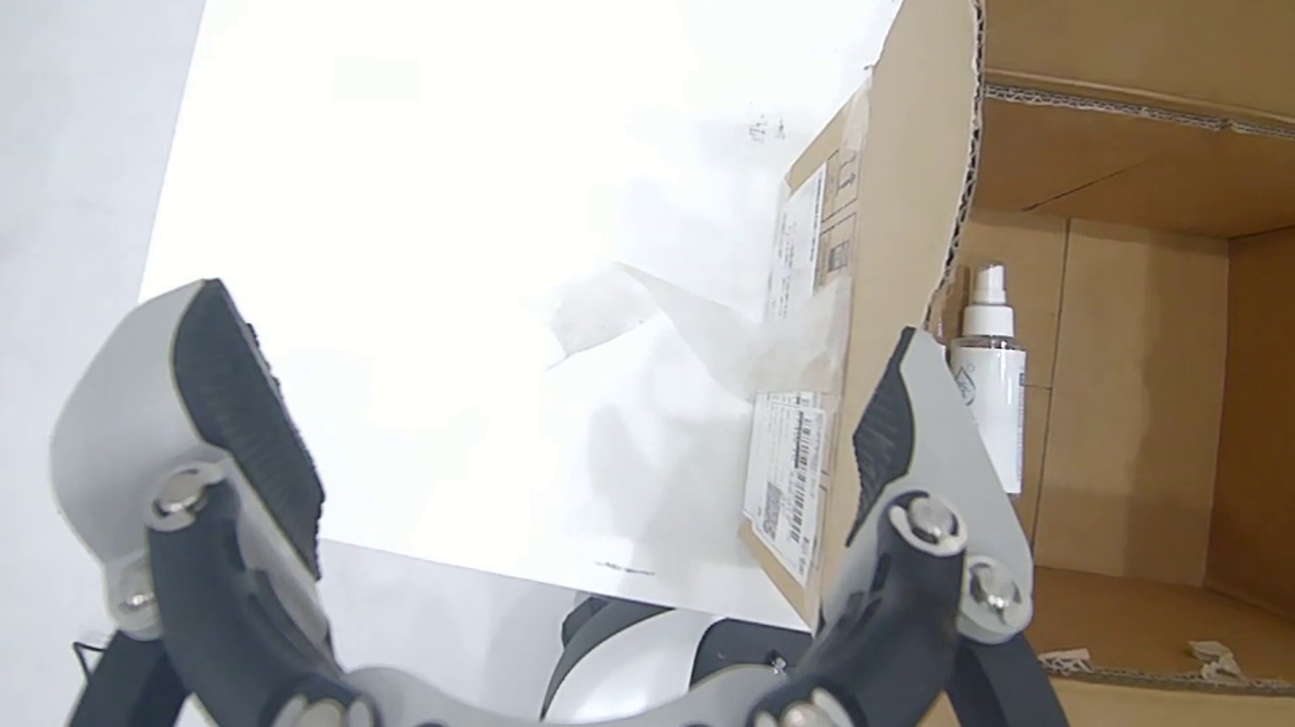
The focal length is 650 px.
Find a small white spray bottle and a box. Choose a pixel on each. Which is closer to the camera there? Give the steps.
Small white spray bottle: pixel (985, 357), depth ~ 36.6 cm
Box: pixel (1164, 76), depth ~ 24.0 cm
Compare the depths: 24.0 < 36.6
Closer: box
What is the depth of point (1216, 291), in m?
0.389
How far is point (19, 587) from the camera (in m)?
1.036
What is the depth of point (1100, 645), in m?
0.265
